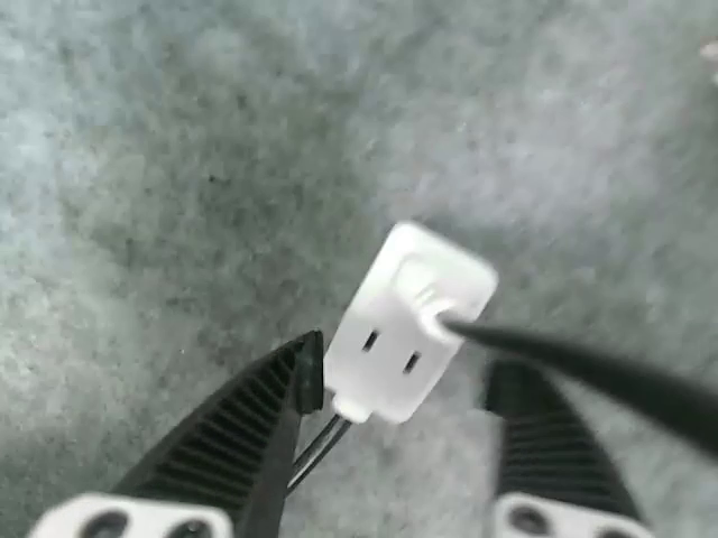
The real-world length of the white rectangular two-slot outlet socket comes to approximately fifty-nine millimetres.
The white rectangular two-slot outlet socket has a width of thirty-three millimetres.
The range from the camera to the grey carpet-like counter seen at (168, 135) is one hundred fifty-one millimetres.
